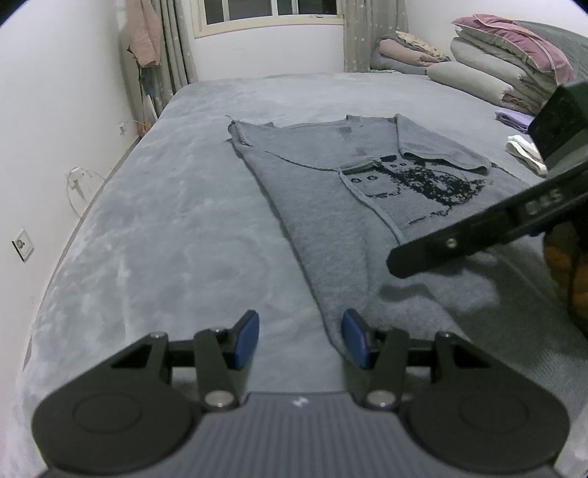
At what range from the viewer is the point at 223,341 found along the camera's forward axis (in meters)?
0.099

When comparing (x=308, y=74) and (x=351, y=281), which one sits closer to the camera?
(x=351, y=281)

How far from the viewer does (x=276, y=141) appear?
385 millimetres

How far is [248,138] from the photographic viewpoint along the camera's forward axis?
1.252 ft

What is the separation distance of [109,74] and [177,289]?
2.152 metres

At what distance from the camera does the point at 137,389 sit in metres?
0.054

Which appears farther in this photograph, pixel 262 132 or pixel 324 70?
pixel 324 70

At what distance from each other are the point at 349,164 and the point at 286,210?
0.129 m

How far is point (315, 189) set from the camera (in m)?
0.278

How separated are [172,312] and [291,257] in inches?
3.72

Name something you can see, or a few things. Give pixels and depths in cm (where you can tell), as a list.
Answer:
- grey plush bed (176,235): 22.9 cm
- grey knitted sweater (331,206): 25.3 cm
- white wall (48,147)

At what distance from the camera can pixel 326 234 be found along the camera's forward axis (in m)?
0.220

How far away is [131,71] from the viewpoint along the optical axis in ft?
5.302

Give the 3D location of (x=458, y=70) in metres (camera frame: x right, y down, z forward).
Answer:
(0.849, -0.955, 1.045)

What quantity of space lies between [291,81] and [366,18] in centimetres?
179.8

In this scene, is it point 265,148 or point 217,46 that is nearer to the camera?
point 265,148

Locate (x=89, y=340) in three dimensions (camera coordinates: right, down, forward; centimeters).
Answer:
(-14.4, 6.3, 13.8)

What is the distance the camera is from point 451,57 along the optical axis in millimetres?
1671
